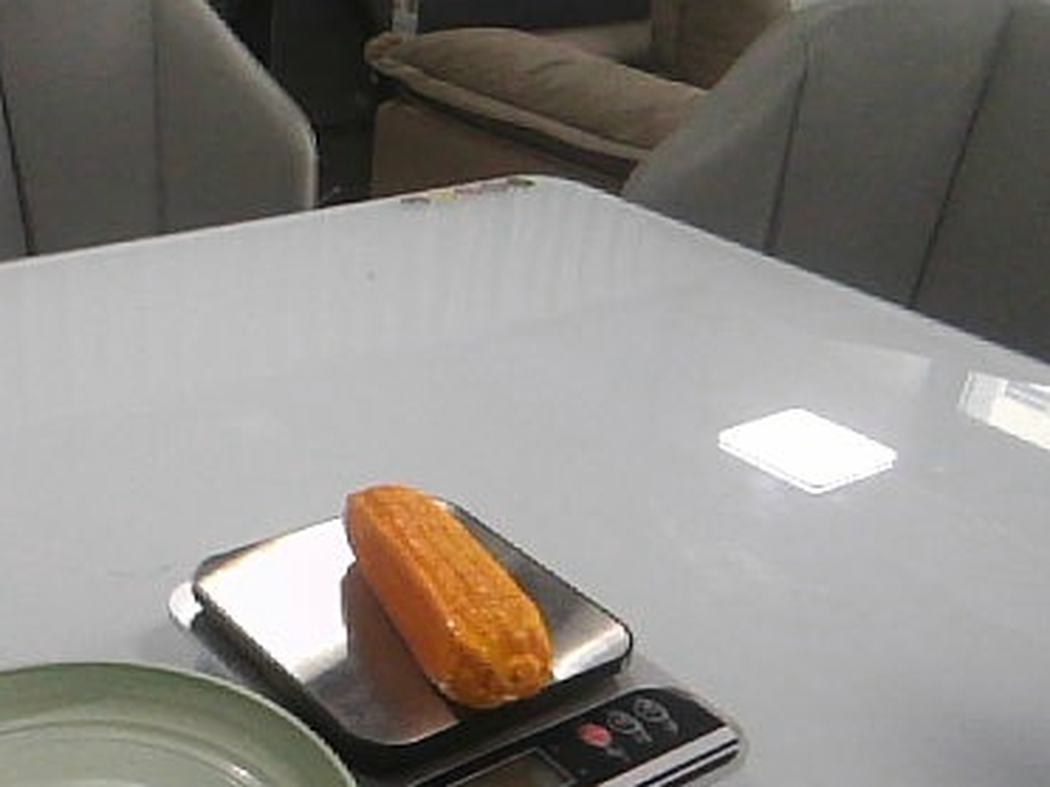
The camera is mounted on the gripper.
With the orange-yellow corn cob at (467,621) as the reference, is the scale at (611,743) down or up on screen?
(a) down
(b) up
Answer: a
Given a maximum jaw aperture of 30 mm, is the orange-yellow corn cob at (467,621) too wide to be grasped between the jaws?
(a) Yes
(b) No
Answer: a
